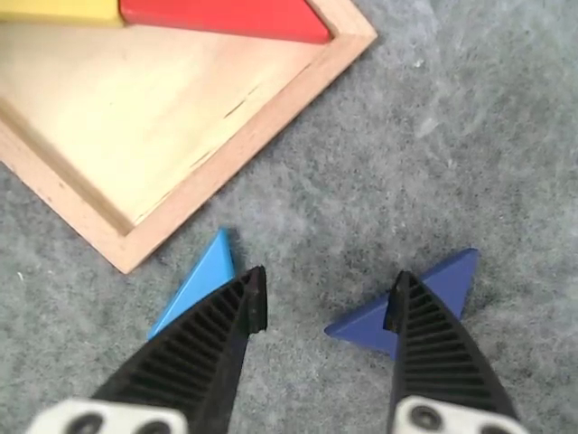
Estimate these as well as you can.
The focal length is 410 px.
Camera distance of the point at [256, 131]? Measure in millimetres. 147
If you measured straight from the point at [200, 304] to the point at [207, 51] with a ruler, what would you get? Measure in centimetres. 9.0
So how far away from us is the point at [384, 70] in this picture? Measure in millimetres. 152
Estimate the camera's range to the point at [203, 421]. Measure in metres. 0.076
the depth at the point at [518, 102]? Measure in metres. 0.159
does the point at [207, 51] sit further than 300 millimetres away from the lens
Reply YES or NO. NO.
